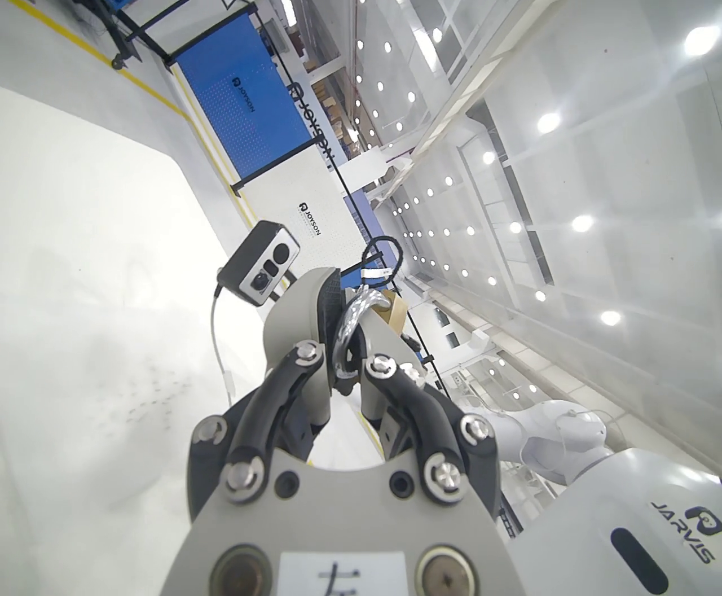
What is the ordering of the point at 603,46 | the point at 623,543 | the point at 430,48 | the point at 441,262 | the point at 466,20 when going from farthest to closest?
the point at 441,262, the point at 430,48, the point at 466,20, the point at 603,46, the point at 623,543

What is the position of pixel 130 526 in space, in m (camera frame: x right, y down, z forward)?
(-0.203, 0.210, 0.226)

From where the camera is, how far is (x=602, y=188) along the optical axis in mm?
3284

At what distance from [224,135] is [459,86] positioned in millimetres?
3491

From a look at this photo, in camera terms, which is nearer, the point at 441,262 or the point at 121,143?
the point at 121,143

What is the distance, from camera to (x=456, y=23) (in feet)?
11.832

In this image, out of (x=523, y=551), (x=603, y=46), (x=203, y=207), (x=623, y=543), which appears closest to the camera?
(x=623, y=543)

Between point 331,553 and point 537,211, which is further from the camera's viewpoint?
point 537,211

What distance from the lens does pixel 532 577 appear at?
11.19 inches

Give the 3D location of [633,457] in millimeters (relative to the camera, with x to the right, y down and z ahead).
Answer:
(389, 220, 335)

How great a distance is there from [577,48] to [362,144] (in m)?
4.602

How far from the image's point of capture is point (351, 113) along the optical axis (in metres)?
6.445

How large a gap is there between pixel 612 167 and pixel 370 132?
506.9 centimetres

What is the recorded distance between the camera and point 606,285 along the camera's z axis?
3845 millimetres

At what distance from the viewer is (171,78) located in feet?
7.951

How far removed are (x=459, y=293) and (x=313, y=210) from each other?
5.571 metres

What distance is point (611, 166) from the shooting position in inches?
120.72

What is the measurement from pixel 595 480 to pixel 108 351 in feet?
2.034

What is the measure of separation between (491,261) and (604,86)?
359.4cm

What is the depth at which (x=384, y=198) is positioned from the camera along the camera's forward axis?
6915 millimetres

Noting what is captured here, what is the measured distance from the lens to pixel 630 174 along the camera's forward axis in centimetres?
293.7

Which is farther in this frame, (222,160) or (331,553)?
(222,160)

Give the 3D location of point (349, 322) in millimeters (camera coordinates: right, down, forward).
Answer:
(-1, 11, 117)
